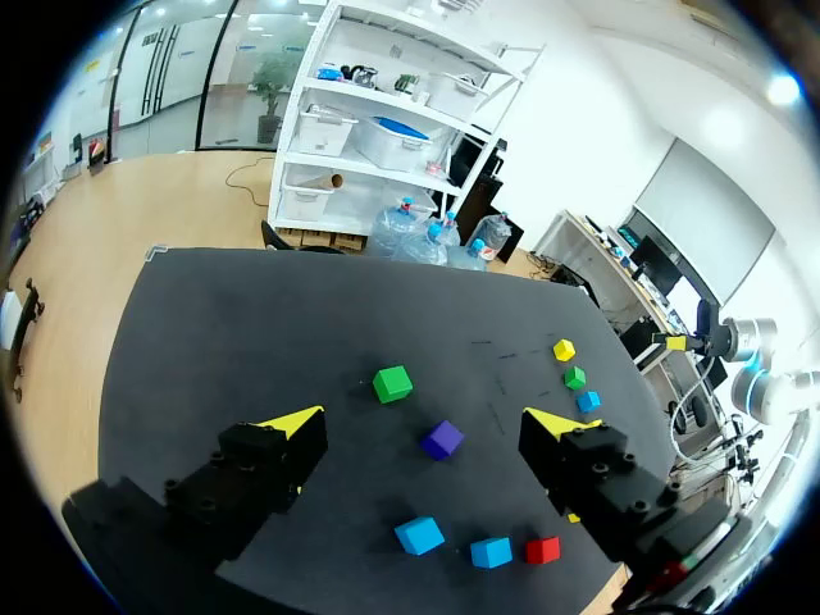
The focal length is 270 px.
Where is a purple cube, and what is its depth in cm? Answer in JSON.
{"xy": [445, 438], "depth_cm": 25.9}
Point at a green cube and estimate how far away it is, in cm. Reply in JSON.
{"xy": [391, 383], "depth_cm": 28.0}
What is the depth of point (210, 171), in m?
1.694
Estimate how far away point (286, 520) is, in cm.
16.3
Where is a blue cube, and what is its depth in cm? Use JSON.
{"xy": [419, 534], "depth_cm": 17.9}
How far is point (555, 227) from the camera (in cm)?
268.1
